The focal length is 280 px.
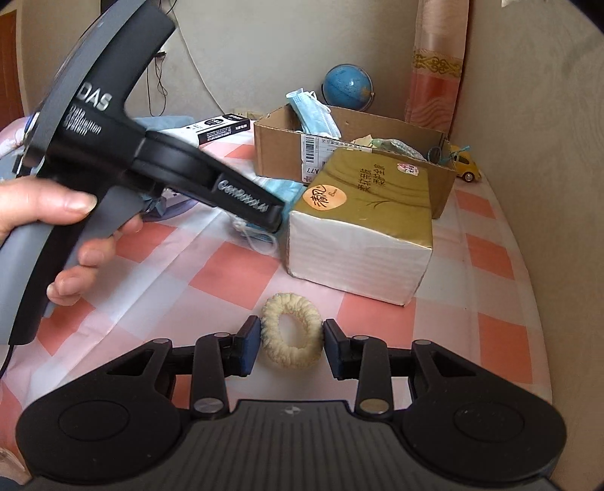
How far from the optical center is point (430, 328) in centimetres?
17.9

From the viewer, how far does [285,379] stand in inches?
6.00

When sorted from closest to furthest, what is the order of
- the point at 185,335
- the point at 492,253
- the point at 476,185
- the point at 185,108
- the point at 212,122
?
the point at 185,335 < the point at 492,253 < the point at 476,185 < the point at 212,122 < the point at 185,108

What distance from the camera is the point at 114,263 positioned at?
216 millimetres

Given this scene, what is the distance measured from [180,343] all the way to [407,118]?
0.878 metres

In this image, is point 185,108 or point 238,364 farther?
point 185,108

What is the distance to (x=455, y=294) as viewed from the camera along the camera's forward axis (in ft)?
0.661

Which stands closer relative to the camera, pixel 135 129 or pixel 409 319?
pixel 135 129

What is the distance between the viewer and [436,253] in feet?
0.783

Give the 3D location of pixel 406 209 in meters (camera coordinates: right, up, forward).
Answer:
(0.078, 0.033, 0.181)

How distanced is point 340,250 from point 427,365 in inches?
4.50

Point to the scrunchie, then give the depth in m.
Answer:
[291,332], 0.145 m

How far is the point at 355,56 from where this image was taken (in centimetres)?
96.6

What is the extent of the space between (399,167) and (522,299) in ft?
0.567

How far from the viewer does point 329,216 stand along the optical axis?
173 mm

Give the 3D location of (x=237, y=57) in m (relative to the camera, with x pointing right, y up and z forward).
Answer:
(-0.271, 0.990, 1.115)

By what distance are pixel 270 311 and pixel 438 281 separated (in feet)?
0.491

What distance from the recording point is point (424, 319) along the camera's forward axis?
18.5 cm
